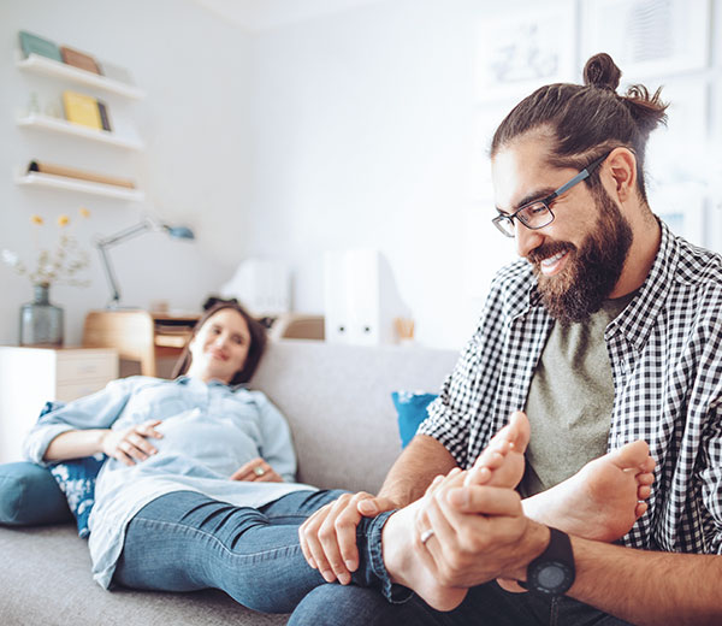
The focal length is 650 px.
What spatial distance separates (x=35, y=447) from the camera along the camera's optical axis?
1.63m

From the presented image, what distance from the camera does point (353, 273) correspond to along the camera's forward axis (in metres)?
3.21

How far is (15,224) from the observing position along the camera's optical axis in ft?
9.65

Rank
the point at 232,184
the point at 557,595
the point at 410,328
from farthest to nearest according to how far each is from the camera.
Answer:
1. the point at 232,184
2. the point at 410,328
3. the point at 557,595

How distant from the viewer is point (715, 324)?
0.99 metres

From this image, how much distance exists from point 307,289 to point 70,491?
2.54 metres

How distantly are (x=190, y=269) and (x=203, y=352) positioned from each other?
2.03 metres

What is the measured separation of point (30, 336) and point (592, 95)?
249 cm

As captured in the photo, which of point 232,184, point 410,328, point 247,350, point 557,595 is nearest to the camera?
point 557,595

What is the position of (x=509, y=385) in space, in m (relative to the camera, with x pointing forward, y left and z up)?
(1.26, -0.29, -0.14)

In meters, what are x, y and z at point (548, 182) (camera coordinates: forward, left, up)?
(1.14, -0.33, 0.23)

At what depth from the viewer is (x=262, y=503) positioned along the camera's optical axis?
146 cm

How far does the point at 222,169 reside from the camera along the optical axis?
4.10m

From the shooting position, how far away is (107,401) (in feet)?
5.95

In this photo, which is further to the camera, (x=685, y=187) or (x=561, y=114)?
(x=685, y=187)

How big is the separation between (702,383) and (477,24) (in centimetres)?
293

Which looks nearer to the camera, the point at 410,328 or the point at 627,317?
the point at 627,317

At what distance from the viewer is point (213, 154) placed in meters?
4.05

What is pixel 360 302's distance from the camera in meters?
3.22

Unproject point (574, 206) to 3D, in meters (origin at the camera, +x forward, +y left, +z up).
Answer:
(1.14, -0.37, 0.19)

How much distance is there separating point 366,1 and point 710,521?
357cm

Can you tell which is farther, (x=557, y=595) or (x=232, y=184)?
(x=232, y=184)

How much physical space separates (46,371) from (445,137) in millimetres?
2276
